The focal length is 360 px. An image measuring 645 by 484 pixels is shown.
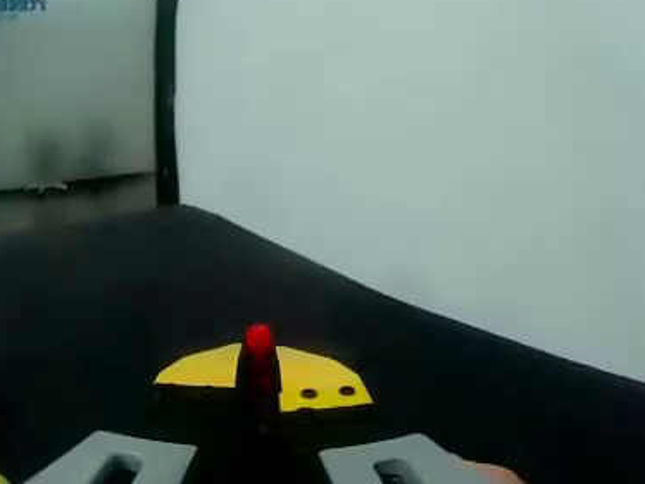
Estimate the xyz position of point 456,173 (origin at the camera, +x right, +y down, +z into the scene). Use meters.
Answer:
(0.158, -0.075, 0.402)

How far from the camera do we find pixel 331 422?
7.4cm

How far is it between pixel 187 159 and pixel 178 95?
0.17 meters

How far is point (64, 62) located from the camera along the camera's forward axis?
0.62 m

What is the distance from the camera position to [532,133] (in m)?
0.33

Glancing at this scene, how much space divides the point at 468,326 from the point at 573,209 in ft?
0.62

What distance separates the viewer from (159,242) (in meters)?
0.63

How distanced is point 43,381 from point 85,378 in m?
0.04

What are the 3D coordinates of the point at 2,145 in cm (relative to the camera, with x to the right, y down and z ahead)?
(-72.9, -19.3, 58.0)

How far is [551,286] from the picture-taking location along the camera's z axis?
0.35 metres

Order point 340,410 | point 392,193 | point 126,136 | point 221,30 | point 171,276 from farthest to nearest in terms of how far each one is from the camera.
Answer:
point 126,136, point 221,30, point 171,276, point 392,193, point 340,410

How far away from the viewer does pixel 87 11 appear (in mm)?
609

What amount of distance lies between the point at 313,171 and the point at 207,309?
0.26m

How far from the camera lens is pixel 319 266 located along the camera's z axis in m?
0.59

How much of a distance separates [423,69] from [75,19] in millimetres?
797

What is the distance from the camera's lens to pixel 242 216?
72.2cm

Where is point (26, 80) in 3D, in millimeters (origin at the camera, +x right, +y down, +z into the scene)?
(-669, -348, 568)

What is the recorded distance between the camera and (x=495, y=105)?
0.35m

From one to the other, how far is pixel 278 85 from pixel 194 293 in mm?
360

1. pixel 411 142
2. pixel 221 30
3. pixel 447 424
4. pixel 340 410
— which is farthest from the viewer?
pixel 221 30

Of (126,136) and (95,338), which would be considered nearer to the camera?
(95,338)

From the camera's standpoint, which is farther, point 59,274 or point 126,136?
point 126,136

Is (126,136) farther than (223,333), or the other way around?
(126,136)
